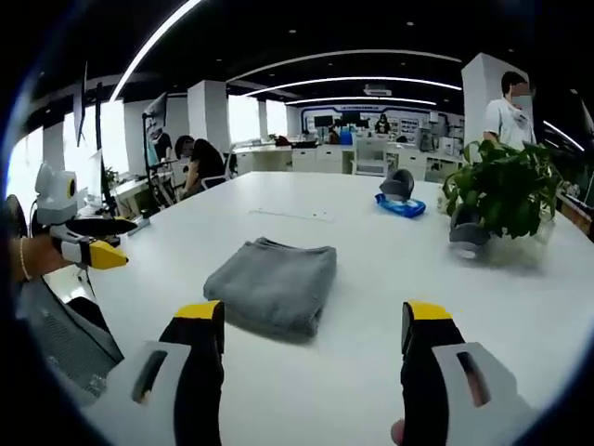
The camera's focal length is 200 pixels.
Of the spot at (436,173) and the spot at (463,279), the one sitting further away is the spot at (436,173).
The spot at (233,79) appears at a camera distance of 13 feet.
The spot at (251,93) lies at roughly 17 feet from the camera.
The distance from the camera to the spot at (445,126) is 15 feet.
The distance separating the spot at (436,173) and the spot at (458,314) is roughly 14 feet.
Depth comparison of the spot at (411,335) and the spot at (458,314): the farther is the spot at (458,314).
